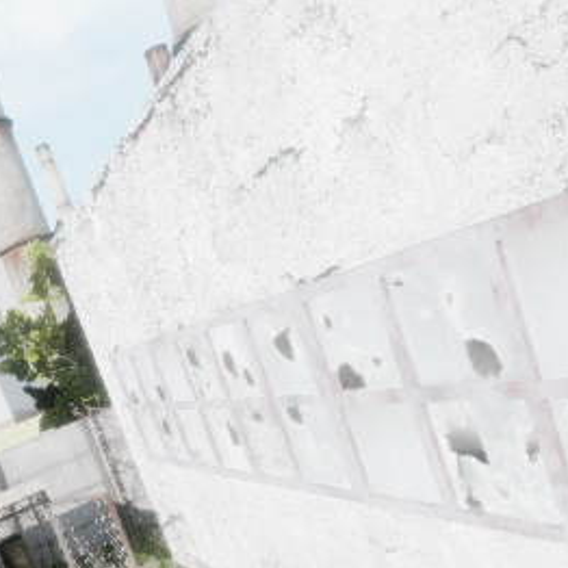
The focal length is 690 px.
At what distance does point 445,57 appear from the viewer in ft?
17.1

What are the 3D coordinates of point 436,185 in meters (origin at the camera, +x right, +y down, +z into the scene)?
(1.04, -0.64, 5.56)

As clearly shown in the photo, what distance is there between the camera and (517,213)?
5100 mm

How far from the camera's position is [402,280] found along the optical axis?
19.8 metres

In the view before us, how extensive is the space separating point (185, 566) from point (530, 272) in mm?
9297

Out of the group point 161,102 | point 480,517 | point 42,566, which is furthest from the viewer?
point 42,566

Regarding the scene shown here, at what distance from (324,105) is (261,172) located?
127cm

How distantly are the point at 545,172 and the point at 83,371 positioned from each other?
18.3 m

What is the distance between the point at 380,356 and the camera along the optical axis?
19083 millimetres

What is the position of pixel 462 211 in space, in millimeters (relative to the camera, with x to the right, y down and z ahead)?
(1204, -446, 5419)

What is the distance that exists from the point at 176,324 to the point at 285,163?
428 cm

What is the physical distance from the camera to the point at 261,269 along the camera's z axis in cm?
801

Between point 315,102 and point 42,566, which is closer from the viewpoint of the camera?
point 315,102

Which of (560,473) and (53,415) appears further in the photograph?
(53,415)

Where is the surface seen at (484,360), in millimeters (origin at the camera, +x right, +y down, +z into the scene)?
(3471, 1490, 13186)

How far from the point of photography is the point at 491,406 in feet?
43.1

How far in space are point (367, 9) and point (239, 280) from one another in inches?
141

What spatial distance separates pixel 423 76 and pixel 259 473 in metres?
6.27

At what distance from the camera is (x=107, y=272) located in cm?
1271

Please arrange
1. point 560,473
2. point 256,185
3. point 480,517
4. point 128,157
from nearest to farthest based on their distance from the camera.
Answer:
point 560,473 → point 480,517 → point 256,185 → point 128,157

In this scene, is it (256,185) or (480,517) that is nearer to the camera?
(480,517)

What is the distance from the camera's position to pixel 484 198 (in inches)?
206

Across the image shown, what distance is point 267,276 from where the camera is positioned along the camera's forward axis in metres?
7.93
